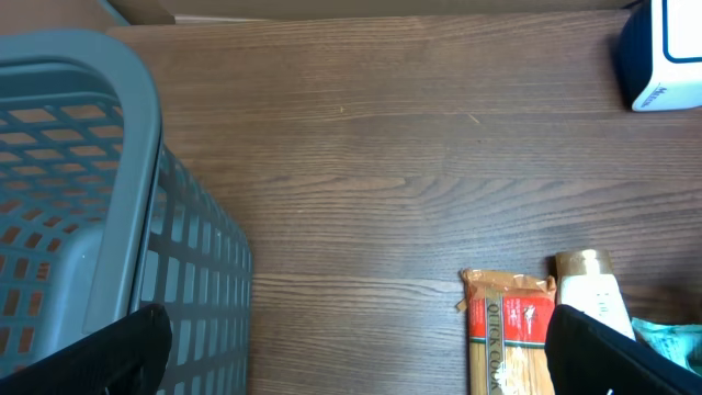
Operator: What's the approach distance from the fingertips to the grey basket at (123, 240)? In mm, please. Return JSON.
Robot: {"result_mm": 55}
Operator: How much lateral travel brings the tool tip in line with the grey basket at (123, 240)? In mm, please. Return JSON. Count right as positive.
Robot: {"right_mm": -96}
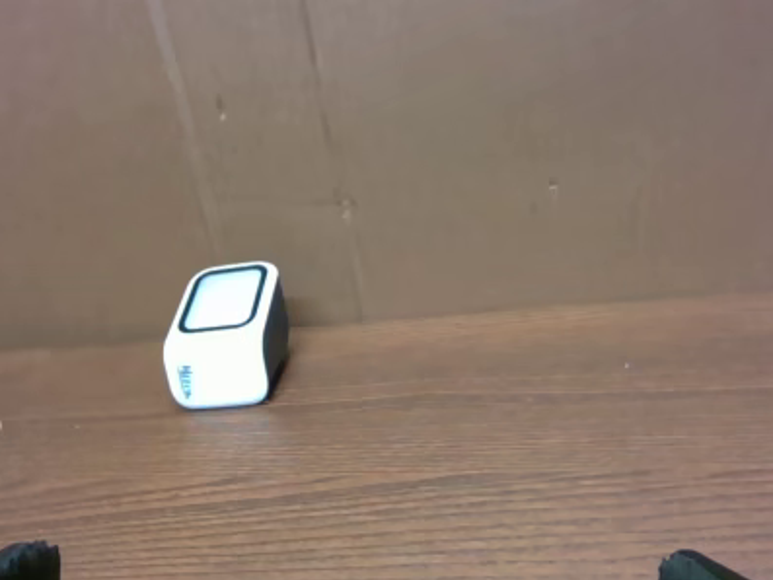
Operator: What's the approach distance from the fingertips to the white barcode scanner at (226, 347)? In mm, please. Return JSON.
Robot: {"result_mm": 398}
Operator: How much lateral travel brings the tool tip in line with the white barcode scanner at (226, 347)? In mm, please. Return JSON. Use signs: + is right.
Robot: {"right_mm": -109}
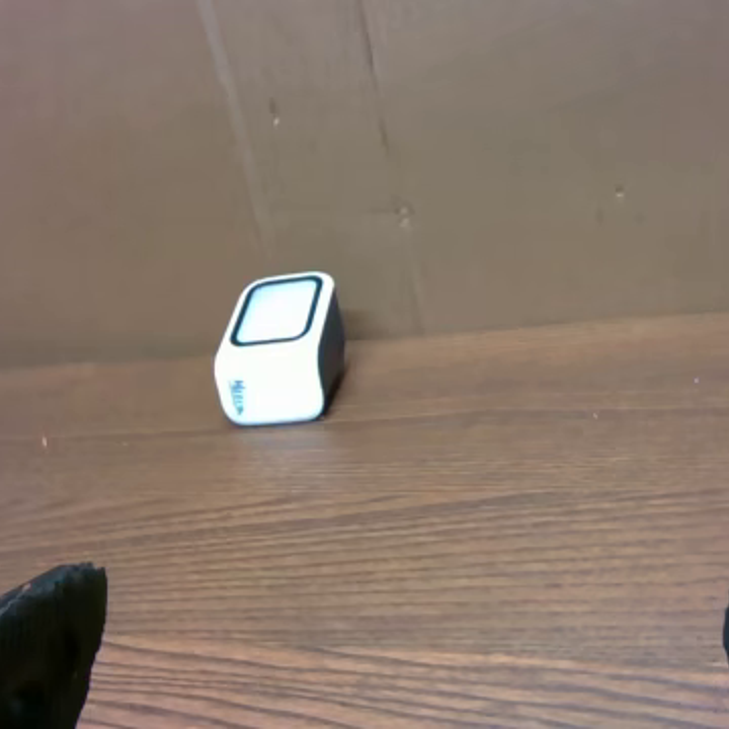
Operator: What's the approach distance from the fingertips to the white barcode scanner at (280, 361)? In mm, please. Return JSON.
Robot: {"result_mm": 398}
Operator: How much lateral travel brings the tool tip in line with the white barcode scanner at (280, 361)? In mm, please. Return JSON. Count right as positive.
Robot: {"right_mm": -109}
